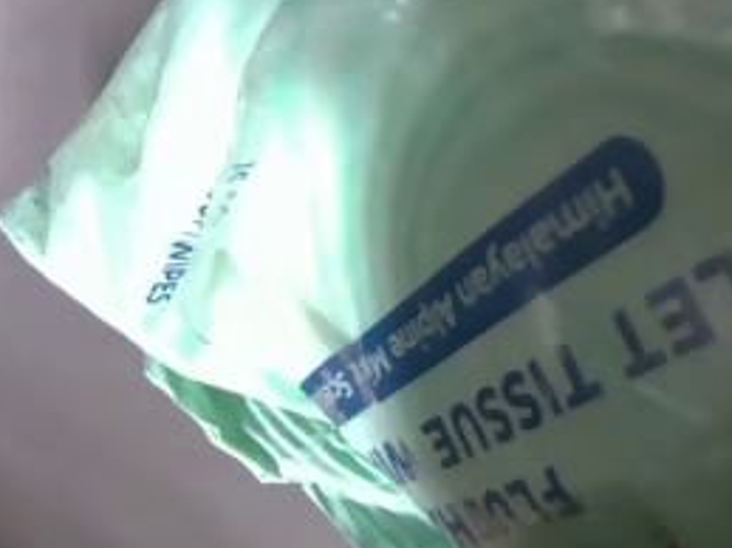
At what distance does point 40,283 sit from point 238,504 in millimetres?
41

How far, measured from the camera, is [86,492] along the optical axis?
165 mm

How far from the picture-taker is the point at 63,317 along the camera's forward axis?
5.49 inches

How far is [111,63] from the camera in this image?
107 millimetres

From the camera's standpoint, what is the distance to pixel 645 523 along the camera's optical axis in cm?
5.9

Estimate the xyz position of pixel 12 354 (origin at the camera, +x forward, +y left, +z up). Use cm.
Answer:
(15.2, 5.0, -1.2)

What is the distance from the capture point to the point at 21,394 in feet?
0.518

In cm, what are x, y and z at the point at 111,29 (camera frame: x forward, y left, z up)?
(10.5, 2.6, 2.6)

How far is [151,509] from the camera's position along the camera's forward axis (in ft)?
0.513

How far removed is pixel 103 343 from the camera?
138 mm

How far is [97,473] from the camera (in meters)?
0.159

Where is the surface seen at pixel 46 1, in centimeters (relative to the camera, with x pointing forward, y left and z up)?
(10.7, 3.3, 3.0)

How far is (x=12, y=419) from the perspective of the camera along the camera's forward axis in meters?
0.163
